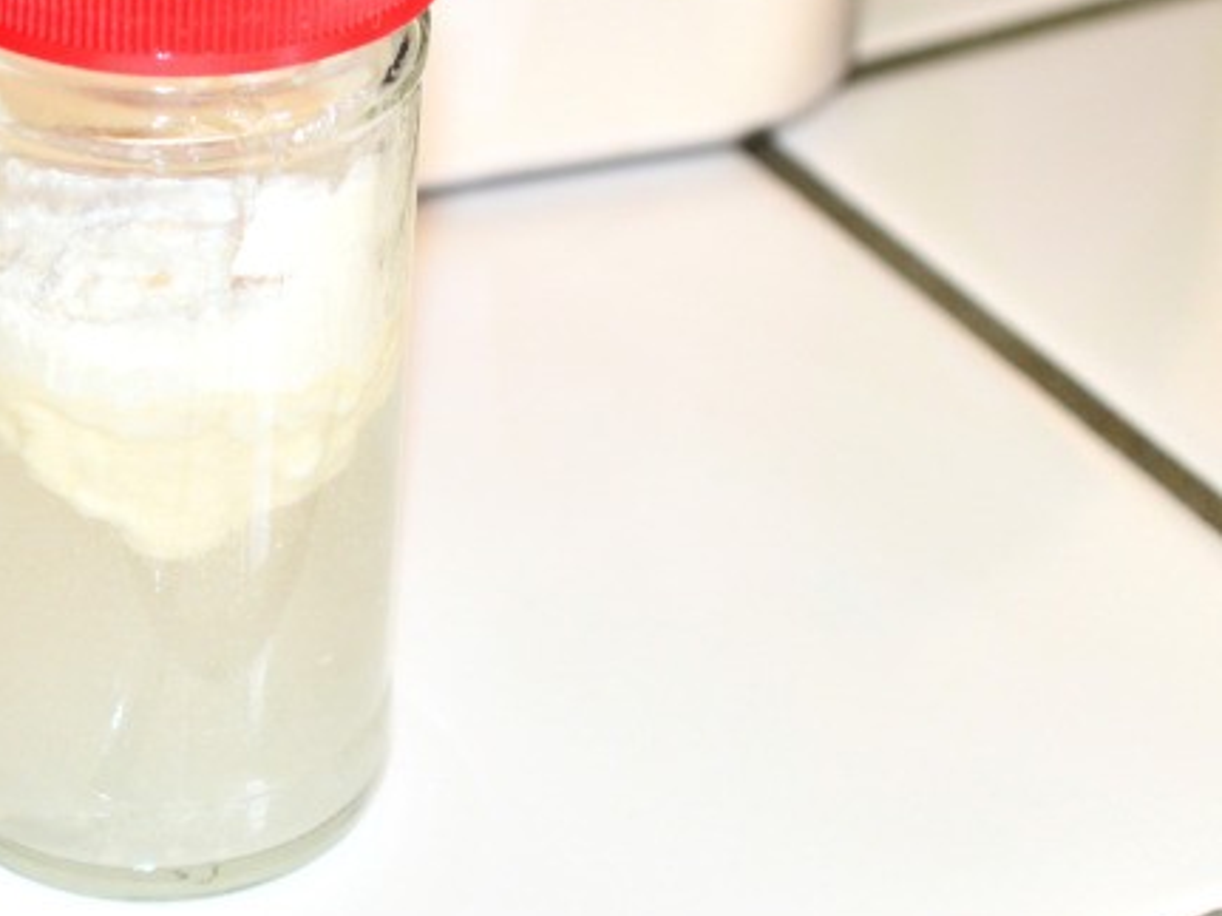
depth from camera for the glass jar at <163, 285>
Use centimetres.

Somewhere near 51.1 centimetres.

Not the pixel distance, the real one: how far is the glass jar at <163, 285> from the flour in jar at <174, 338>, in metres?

Roughly 0.006 metres.

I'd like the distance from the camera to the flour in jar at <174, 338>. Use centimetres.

51.2 centimetres or so.

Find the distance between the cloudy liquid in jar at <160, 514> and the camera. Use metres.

I'd say 0.524 metres.

